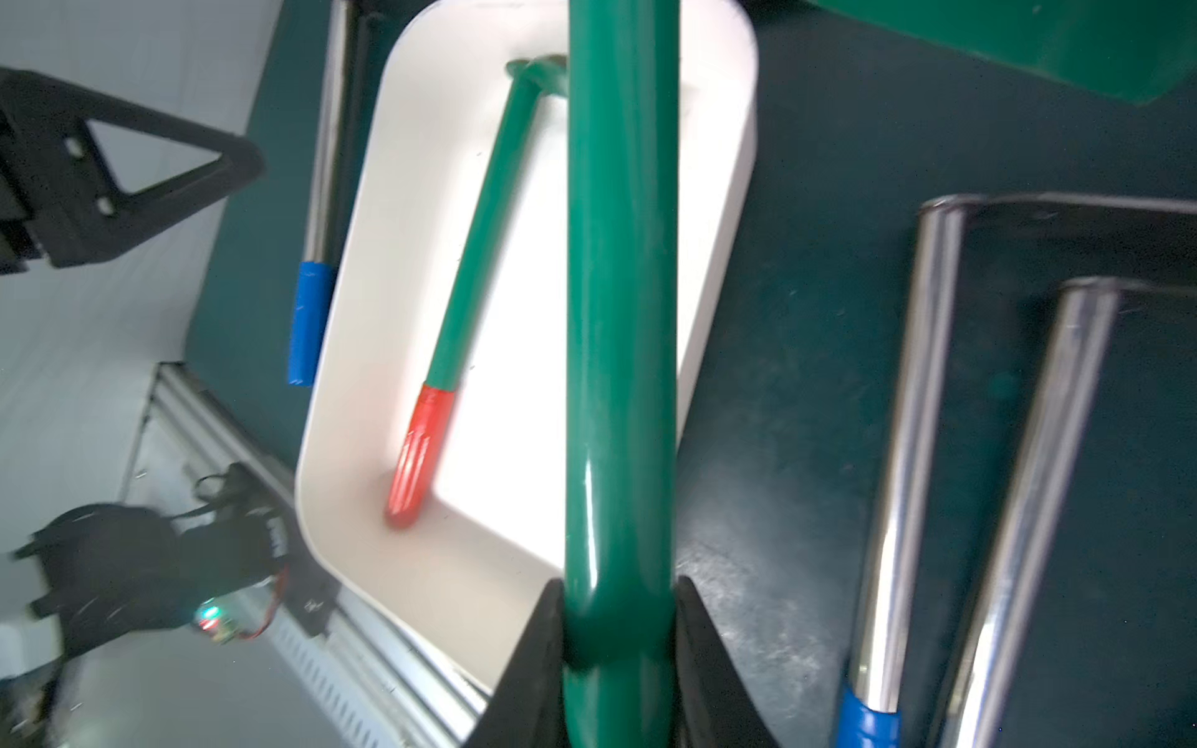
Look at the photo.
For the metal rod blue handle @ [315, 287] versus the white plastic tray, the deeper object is the metal rod blue handle.
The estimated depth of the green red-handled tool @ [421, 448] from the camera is 32.6 cm.
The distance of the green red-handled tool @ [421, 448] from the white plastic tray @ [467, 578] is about 9.7 cm.
